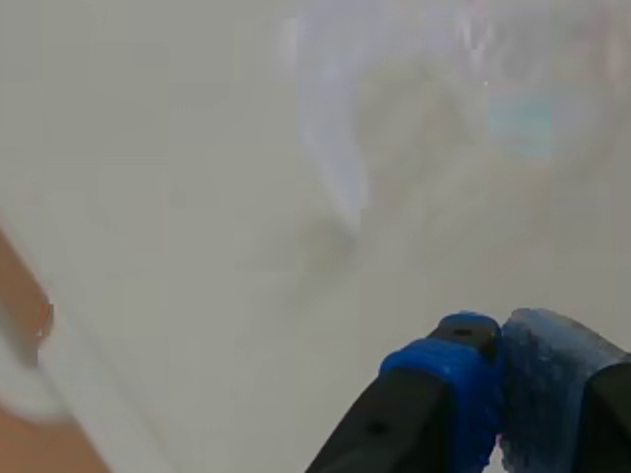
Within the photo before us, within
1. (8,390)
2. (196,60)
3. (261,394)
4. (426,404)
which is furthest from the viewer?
(196,60)

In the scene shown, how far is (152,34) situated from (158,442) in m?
0.196

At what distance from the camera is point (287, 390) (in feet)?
0.911

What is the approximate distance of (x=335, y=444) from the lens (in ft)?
0.293

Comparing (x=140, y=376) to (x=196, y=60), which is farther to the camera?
(x=196, y=60)

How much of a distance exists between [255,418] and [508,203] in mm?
118

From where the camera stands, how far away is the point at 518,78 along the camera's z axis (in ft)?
0.976

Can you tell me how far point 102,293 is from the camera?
0.330 meters

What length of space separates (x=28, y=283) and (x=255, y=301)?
0.363ft

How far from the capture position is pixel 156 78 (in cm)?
37.4

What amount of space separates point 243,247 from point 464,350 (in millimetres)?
211

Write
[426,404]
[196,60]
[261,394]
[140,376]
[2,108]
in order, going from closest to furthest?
1. [426,404]
2. [261,394]
3. [140,376]
4. [196,60]
5. [2,108]

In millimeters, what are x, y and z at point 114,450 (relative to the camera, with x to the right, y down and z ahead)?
(-73, 79, 294)

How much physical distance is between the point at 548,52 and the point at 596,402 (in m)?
0.230

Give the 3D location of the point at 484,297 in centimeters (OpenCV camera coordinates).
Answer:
(5.8, 2.1, 26.4)

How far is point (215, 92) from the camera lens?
357 mm

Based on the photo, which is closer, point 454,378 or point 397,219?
point 454,378

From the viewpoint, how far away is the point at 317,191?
0.312 meters

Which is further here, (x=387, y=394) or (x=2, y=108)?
(x=2, y=108)

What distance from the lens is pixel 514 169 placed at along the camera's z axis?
282 mm

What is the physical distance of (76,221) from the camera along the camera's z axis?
1.159 ft

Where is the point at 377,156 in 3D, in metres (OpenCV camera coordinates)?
(0.024, -0.031, 0.308)

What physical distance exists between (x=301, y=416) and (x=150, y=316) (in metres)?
0.080
